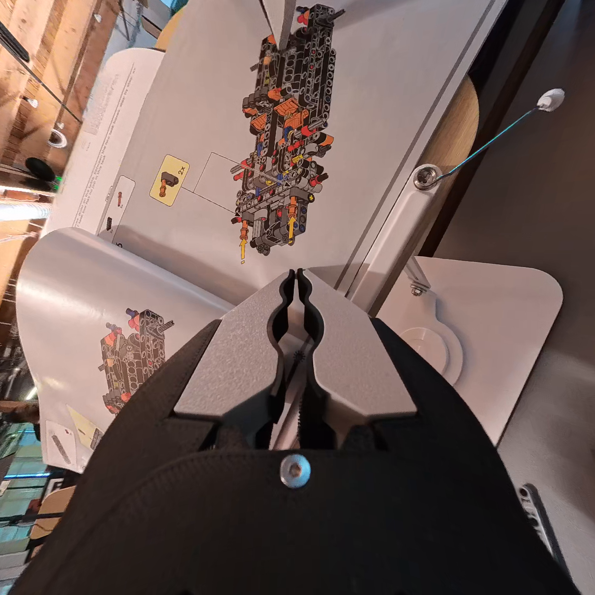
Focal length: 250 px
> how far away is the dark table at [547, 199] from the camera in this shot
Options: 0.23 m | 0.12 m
0.23 m
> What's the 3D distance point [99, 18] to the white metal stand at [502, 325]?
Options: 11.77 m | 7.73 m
7.73 m
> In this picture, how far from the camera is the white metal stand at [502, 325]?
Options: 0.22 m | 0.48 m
0.22 m
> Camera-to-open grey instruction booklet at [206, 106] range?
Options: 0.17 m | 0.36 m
0.17 m
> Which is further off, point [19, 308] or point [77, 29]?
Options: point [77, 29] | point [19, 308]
point [77, 29]
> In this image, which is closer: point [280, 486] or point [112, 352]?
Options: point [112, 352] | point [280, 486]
point [280, 486]
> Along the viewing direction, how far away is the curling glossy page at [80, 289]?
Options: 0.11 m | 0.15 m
0.15 m
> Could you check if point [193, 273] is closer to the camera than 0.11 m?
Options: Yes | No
No
